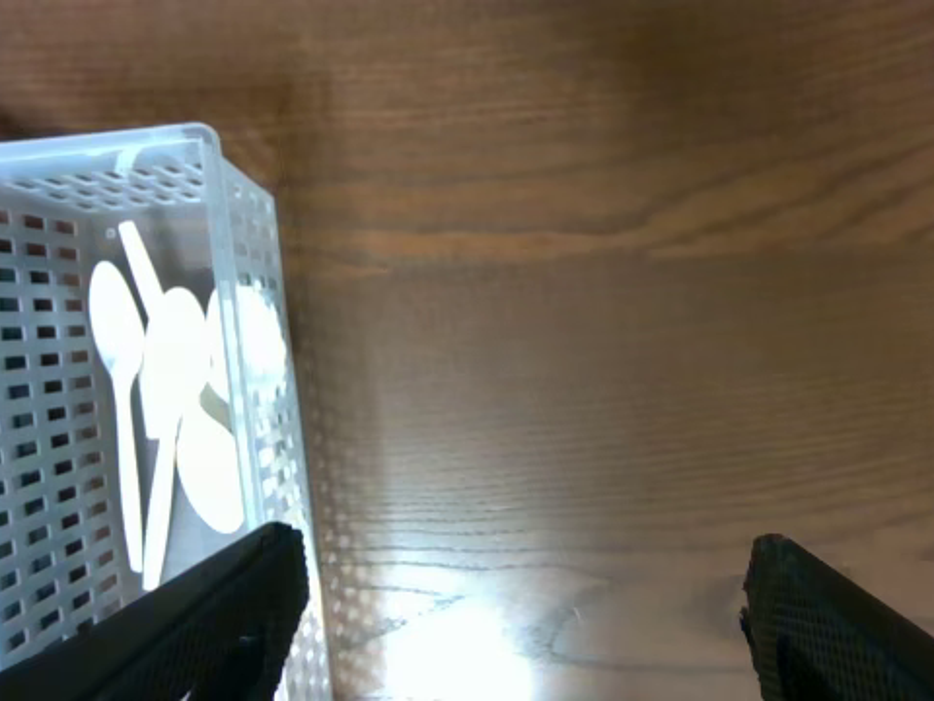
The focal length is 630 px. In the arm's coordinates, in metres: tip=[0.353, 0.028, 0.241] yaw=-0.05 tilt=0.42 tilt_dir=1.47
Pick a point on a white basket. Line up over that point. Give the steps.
White basket: pixel (28, 201)
Spot straight below the gripper: (514, 409)
Offset right in the picture ≈ -0.231 m
Offset up in the picture ≈ 0.103 m
Picture right, in the arm's axes = (cos(yaw), sin(yaw)) = (cos(-0.05), sin(-0.05)) = (0.999, -0.050)
Picture up, in the arm's axes = (-sin(yaw), cos(yaw)) = (0.050, 0.999)
Move = offset right · picture right + offset up · picture up = -0.231 · (0.999, -0.050) + 0.103 · (0.050, 0.999) = (-0.226, 0.114) m
Target = tip + move = (0.353, 0.028) + (-0.226, 0.114) = (0.127, 0.142) m
Distance to move = √((-0.226)² + 0.114²) = 0.253 m
Lined up already (within 0.02 m)? 0.253 ≥ 0.02, so no
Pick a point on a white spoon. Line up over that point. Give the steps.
White spoon: pixel (113, 312)
Spot straight below the gripper: (514, 409)
Offset right in the picture ≈ -0.211 m
Offset up in the picture ≈ 0.052 m
Picture right, in the arm's axes = (cos(yaw), sin(yaw)) = (cos(-0.05), sin(-0.05)) = (0.999, -0.050)
Picture up, in the arm's axes = (-sin(yaw), cos(yaw)) = (0.050, 0.999)
Move = offset right · picture right + offset up · picture up = -0.211 · (0.999, -0.050) + 0.052 · (0.050, 0.999) = (-0.208, 0.062) m
Target = tip + move = (0.353, 0.028) + (-0.208, 0.062) = (0.145, 0.090) m
Distance to move = √((-0.208)² + 0.062²) = 0.217 m
Lined up already (within 0.02 m)? 0.217 ≥ 0.02, so no
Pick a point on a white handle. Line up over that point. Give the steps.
White handle: pixel (162, 478)
Spot straight below the gripper: (514, 409)
Offset right in the picture ≈ -0.189 m
Offset up in the picture ≈ -0.037 m
Picture right, in the arm's axes = (cos(yaw), sin(yaw)) = (cos(-0.05), sin(-0.05)) = (0.999, -0.050)
Picture up, in the arm's axes = (-sin(yaw), cos(yaw)) = (0.050, 0.999)
Move = offset right · picture right + offset up · picture up = -0.189 · (0.999, -0.050) + (-0.037) · (0.050, 0.999) = (-0.191, -0.028) m
Target = tip + move = (0.353, 0.028) + (-0.191, -0.028) = (0.162, 0.000) m
Distance to move = √((-0.191)² + (-0.028)²) = 0.193 m
Lined up already (within 0.02 m)? 0.193 ≥ 0.02, so no
